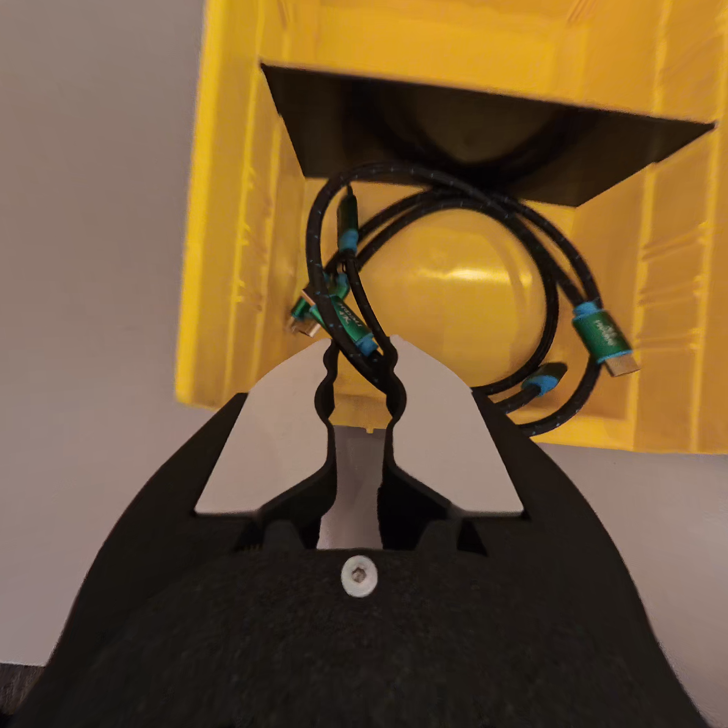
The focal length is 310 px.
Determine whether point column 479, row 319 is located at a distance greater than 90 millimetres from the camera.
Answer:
Yes
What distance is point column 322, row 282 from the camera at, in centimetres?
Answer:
12.2 centimetres from the camera.
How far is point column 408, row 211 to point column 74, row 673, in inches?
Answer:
I'd say 8.6 inches.
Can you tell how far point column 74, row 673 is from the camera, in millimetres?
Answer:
Looks like 42 millimetres.
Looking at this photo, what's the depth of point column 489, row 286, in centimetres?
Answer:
About 20.5 centimetres.
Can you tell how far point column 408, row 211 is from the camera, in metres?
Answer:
Around 0.196 metres.
